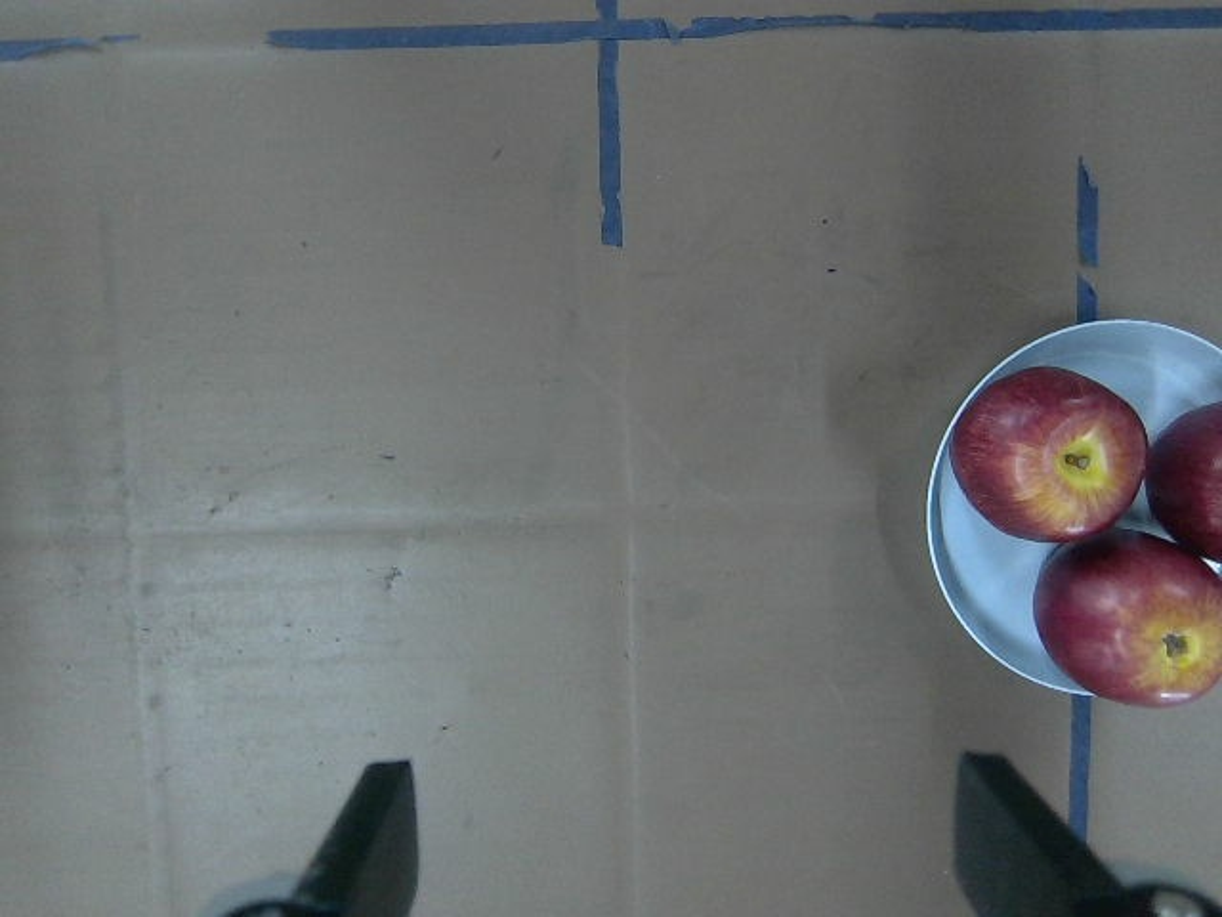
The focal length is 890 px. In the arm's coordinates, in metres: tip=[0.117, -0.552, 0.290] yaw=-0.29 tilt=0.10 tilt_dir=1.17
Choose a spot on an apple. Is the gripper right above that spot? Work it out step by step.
Apple: at (1045, 447)
Where the gripper would land: (638, 570)
Gap right in the picture ≈ 0.173 m
Gap up in the picture ≈ 0.058 m
Picture right, in the arm's axes = (cos(yaw), sin(yaw)) = (cos(-0.29), sin(-0.29)) = (0.958, -0.286)
Picture up, in the arm's axes = (-sin(yaw), cos(yaw)) = (0.286, 0.958)
Move = gap right × picture right + gap up × picture up = 0.173 × (0.958, -0.286) + 0.058 × (0.286, 0.958) = (0.182, 0.006) m
Target = tip + move = (0.117, -0.552) + (0.182, 0.006) = (0.299, -0.546) m
Distance to move = √(0.182² + 0.006²) = 0.182 m
Lined up (within 0.02 m)? 0.182 ≥ 0.02, so no
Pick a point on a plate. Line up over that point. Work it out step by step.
Plate: at (1159, 367)
Where the gripper would land: (638, 570)
Gap right in the picture ≈ 0.257 m
Gap up in the picture ≈ 0.096 m
Picture right, in the arm's axes = (cos(yaw), sin(yaw)) = (cos(-0.29), sin(-0.29)) = (0.958, -0.286)
Picture up, in the arm's axes = (-sin(yaw), cos(yaw)) = (0.286, 0.958)
Move = gap right × picture right + gap up × picture up = 0.257 × (0.958, -0.286) + 0.096 × (0.286, 0.958) = (0.274, 0.018) m
Target = tip + move = (0.117, -0.552) + (0.274, 0.018) = (0.391, -0.534) m
Distance to move = √(0.274² + 0.018²) = 0.275 m
Lined up before moving (within 0.02 m)? 0.275 ≥ 0.02, so no
